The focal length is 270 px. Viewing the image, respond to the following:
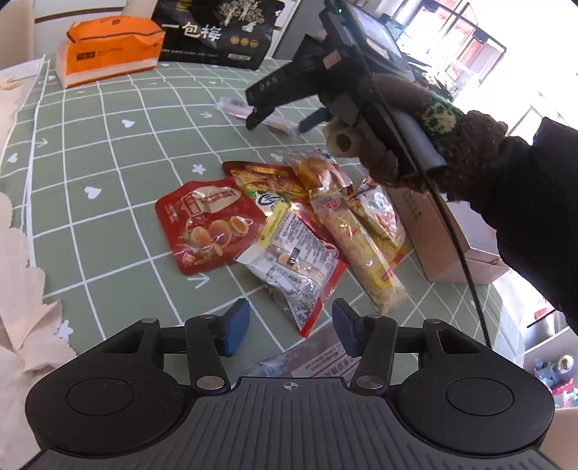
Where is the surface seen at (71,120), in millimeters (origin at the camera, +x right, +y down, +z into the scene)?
(-234, -127, 198)

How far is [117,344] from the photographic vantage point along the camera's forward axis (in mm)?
73

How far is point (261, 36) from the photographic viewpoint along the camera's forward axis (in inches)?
16.14

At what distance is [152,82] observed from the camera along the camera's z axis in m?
0.294

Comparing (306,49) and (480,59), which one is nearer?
(306,49)

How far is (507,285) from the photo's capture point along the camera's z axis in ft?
1.333

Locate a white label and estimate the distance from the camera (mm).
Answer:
(310, 361), 173 mm

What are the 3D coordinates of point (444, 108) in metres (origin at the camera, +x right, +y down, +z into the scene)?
(0.116, -0.097, 0.161)

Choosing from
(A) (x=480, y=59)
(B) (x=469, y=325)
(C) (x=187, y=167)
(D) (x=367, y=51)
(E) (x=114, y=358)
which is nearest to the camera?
(E) (x=114, y=358)

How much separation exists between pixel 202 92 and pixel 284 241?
27.3 cm

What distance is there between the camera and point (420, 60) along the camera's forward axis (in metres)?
1.721

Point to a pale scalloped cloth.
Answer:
(18, 289)

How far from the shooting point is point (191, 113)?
0.933ft

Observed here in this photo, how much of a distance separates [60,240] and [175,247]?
89mm

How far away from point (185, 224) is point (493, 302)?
458mm

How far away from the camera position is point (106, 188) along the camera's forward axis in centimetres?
17.9

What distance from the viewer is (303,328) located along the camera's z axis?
0.602 ft

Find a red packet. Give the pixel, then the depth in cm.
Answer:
(205, 224), 18.5 cm

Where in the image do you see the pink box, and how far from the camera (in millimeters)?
[444,238], 273 millimeters

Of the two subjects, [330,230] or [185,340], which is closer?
[185,340]

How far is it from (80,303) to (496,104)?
389.7cm
